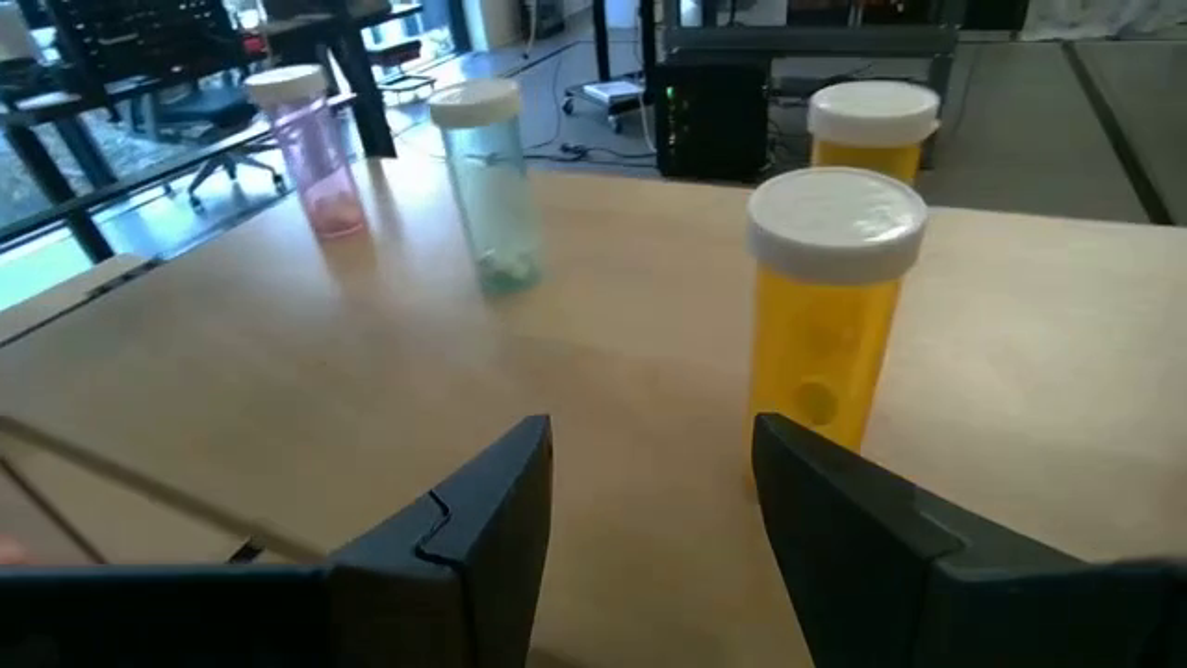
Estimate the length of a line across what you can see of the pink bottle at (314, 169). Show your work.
Actual span ≈ 6.3 cm
Edges: (280, 68), (336, 233)
Span in the image = sqrt((336 - 280)^2 + (233 - 68)^2) = 174 px
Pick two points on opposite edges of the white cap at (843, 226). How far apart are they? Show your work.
Actual span ≈ 2.5 cm
Edges: (748, 226), (922, 226)
Span in the image = 922 - 748 = 174 px
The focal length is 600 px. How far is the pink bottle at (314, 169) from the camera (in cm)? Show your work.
Depth = focal length * actual span / span in the image = 600 * 6.3 / 174 = 21.7 cm
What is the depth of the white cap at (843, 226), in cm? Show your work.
Depth = focal length * actual span / span in the image = 600 * 2.5 / 174 = 8.6 cm
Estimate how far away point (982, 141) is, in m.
2.743
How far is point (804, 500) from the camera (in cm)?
8.6
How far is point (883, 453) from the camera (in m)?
0.135
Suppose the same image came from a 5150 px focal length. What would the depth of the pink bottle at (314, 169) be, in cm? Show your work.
Depth = focal length * actual span / span in the image = 5150 * 6.3 / 174 = 186.5 cm
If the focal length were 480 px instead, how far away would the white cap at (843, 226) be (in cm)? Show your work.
Depth = focal length * actual span / span in the image = 480 * 2.5 / 174 = 6.9 cm
